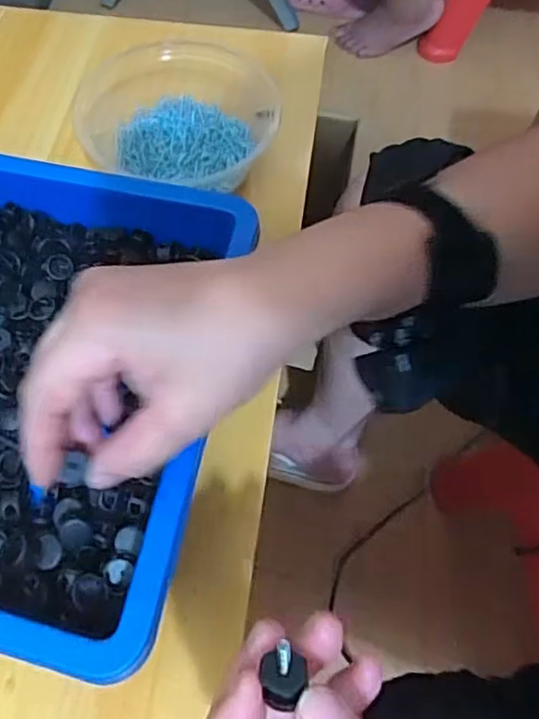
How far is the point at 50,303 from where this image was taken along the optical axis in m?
0.353

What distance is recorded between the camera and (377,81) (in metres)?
1.283

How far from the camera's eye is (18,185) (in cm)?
35.7

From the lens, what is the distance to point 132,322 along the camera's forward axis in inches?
8.38

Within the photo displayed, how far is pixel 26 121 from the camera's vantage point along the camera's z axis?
19.12 inches

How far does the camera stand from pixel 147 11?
4.470 ft

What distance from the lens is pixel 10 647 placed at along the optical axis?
0.252m

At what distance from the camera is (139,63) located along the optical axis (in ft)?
1.617

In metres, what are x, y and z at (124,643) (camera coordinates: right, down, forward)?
(-0.061, 0.110, 0.258)

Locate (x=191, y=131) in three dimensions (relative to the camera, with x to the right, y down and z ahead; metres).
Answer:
(-0.061, -0.171, 0.437)

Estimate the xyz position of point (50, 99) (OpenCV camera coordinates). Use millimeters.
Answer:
(-190, -225, 488)

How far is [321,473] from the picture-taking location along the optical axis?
33.08 inches

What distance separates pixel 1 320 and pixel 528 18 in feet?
4.211
